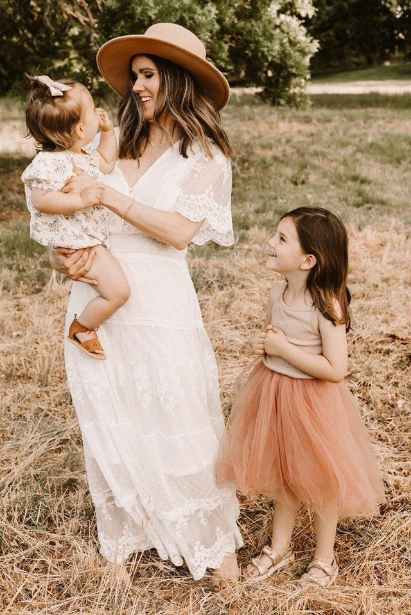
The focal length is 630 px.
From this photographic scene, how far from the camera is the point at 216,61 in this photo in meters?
8.16

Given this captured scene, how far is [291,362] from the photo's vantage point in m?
2.49

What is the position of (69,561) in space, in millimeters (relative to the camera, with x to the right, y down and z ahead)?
(-608, 1139, 2830)

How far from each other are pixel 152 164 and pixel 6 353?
103 inches

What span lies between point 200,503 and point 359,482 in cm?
65

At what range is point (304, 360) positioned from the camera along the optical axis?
246 centimetres

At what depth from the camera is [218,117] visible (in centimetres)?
262

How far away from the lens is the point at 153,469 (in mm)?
2539

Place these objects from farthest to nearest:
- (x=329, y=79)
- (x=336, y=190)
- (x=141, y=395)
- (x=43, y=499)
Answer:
(x=329, y=79), (x=336, y=190), (x=43, y=499), (x=141, y=395)

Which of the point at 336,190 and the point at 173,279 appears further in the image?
the point at 336,190

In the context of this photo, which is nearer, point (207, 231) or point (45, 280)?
point (207, 231)

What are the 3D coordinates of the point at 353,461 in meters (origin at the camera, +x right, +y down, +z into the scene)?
(0.59, 0.62, 2.52)

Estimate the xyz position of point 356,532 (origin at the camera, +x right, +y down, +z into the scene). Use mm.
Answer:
(724, 1079, 3025)

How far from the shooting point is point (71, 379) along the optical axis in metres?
2.60

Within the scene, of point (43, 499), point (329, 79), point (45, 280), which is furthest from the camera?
point (329, 79)

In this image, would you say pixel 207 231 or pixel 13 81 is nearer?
pixel 207 231

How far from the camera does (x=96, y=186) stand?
230cm

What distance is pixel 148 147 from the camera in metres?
2.60

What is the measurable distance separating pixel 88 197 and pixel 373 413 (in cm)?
239

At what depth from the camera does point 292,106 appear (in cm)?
1025

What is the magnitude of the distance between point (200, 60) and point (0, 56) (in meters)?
7.98

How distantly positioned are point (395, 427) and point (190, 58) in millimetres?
2424

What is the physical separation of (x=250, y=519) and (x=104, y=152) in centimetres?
188
